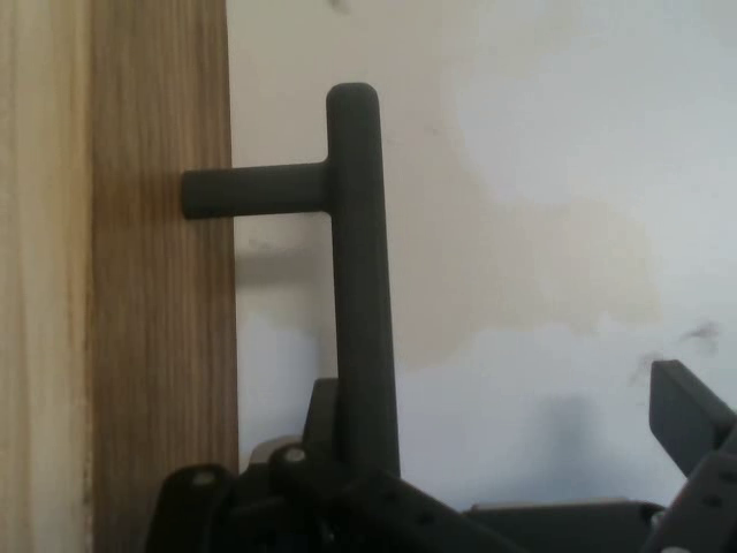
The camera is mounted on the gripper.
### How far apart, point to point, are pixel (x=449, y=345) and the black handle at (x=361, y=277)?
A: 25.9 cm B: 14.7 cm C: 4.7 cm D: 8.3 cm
D: 8.3 cm

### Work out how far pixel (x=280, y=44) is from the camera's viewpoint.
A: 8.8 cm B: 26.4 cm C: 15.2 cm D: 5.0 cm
B: 26.4 cm

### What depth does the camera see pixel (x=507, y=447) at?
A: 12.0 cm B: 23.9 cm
B: 23.9 cm

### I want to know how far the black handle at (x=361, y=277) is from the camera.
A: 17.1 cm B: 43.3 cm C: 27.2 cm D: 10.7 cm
A: 17.1 cm

